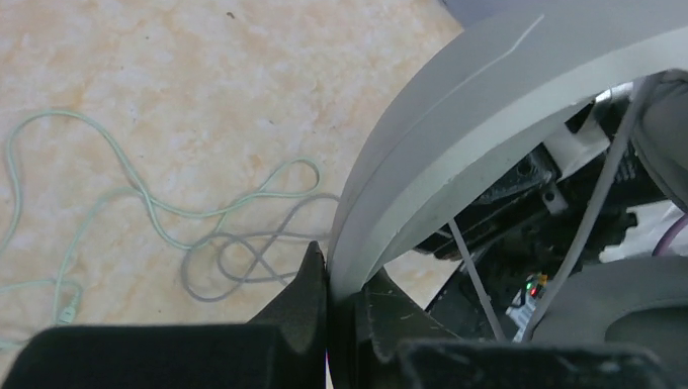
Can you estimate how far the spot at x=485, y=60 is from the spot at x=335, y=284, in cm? I get 6.3cm.
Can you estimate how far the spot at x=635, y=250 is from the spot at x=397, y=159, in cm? I get 46.3cm.
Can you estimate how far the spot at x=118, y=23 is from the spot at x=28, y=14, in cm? I get 9.1cm.
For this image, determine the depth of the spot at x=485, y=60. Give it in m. I'd say 0.096m.
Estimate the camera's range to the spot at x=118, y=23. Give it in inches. The depth is 20.5in.
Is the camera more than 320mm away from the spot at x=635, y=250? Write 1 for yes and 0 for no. 1
